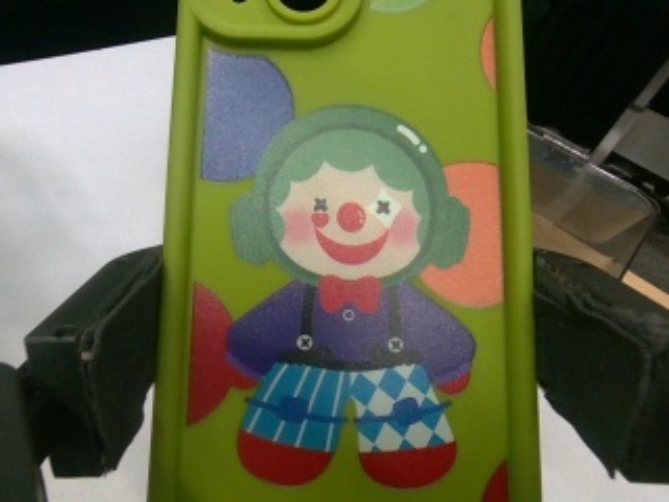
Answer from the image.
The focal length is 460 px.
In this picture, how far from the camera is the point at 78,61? 429 mm
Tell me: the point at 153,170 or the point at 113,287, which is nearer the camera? the point at 113,287
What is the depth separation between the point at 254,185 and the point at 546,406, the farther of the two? 197 mm
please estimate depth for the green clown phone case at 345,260 83 mm
